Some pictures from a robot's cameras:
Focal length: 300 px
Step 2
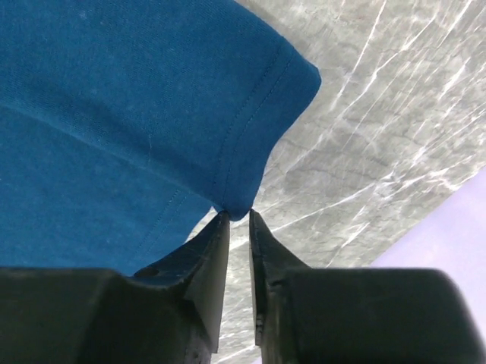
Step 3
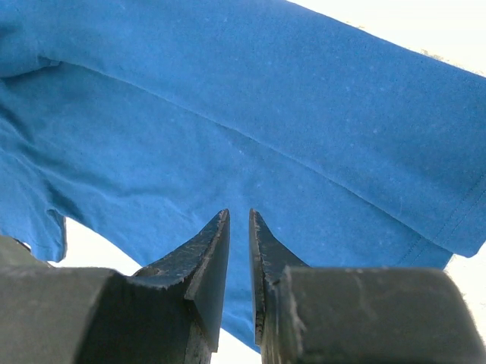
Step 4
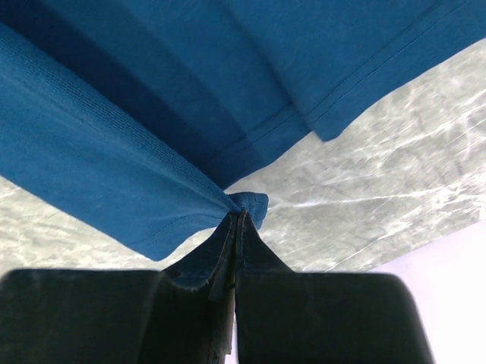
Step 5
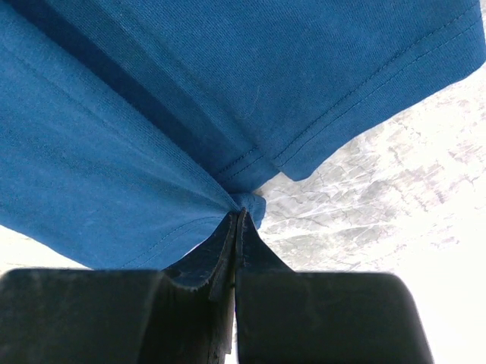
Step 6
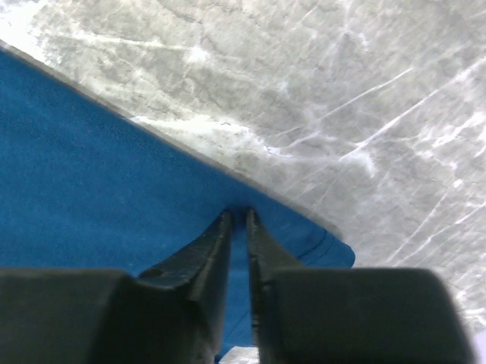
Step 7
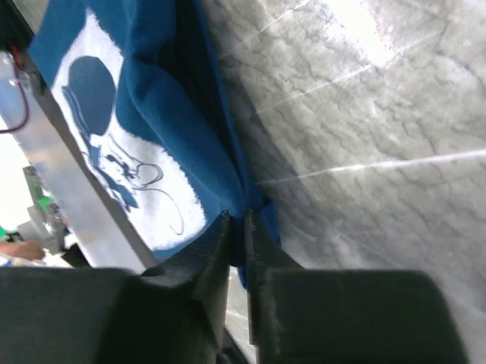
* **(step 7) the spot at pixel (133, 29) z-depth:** 14 centimeters
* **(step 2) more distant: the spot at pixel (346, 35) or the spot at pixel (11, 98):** the spot at pixel (346, 35)
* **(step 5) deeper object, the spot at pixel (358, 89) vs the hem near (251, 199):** the hem near (251, 199)
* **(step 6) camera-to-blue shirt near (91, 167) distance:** 13 centimeters
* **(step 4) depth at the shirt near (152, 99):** 14 centimeters
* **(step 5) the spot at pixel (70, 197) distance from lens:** 15 centimeters
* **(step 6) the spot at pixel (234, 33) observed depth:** 11 centimeters
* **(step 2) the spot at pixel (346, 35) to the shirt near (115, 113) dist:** 11 centimeters
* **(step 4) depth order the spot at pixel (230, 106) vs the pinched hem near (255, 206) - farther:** the pinched hem near (255, 206)
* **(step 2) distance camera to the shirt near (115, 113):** 13 centimeters
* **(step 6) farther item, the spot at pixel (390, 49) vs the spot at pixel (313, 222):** the spot at pixel (313, 222)
